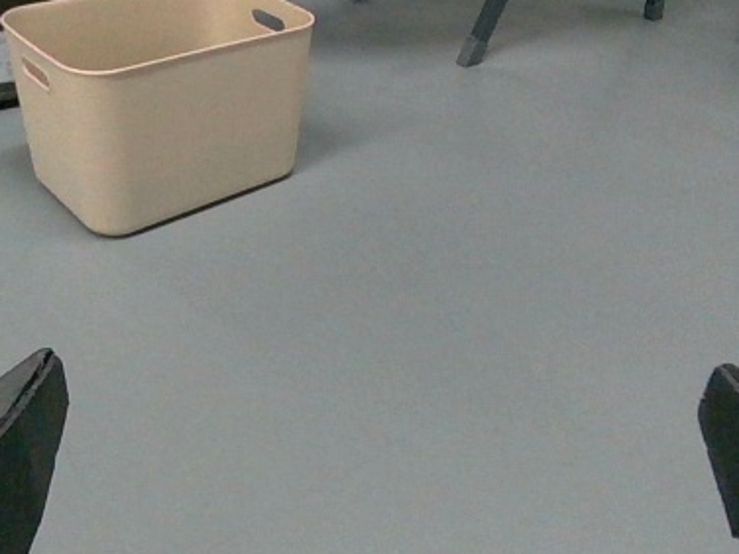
(1) What's the depth of the surface at (18, 525) in this frame? Answer in a sentence.
Solution: The surface at (18, 525) is at a depth of 87 mm.
(2) How far is the surface at (22, 535) from where the picture was taken? Answer in a sentence.
Solution: Seen from the camera, the surface at (22, 535) lies at a depth of 89 mm.
(3) Tell me: the surface at (152, 224) or the surface at (728, 439), which is nearer the camera? Answer in a sentence.
Solution: Of the two, the surface at (152, 224) and the surface at (728, 439), the one nearest the camera is the surface at (728, 439).
(4) 690 mm: is the surface at (156, 207) farther than that from the camera? Return a boolean.
Solution: true
